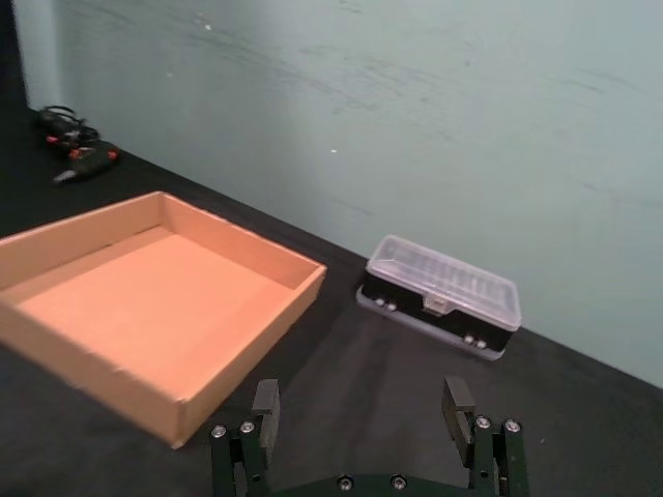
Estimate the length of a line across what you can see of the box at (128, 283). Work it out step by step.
True span ~ 20.6 cm
Opposite edges: (38, 228), (257, 362)
Span in the image = sqrt((257 - 38)**2 + (362 - 228)**2) = 257 px
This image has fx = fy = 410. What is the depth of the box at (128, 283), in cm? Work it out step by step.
Depth = focal length * true span / span in the image = 410 * 20.6 / 257 = 32.9 cm
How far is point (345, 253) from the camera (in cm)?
51.6
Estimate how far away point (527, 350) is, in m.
0.438
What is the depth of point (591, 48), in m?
0.568
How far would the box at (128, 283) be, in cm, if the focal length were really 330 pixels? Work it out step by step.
Depth = focal length * true span / span in the image = 330 * 20.6 / 257 = 26.5 cm
